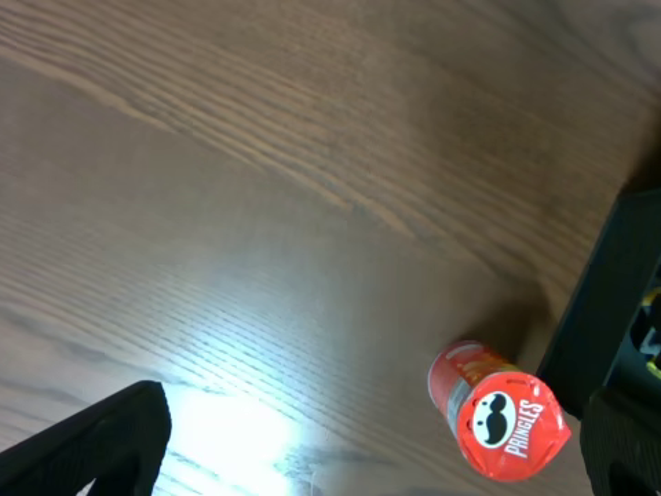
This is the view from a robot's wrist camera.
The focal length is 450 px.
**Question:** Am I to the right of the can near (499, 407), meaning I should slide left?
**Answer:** no

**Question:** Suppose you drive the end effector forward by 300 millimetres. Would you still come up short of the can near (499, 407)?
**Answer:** no

